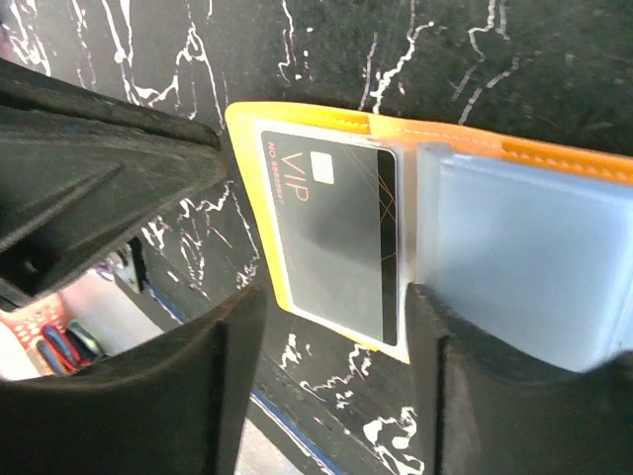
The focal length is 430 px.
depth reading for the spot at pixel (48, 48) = 27.4 centimeters
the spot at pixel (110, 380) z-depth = 6.6 centimeters
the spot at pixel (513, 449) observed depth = 5.5 centimeters
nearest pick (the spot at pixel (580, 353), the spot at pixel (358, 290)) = the spot at pixel (580, 353)
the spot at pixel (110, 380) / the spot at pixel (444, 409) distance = 6.4 centimeters
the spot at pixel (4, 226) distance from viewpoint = 14.1 centimeters
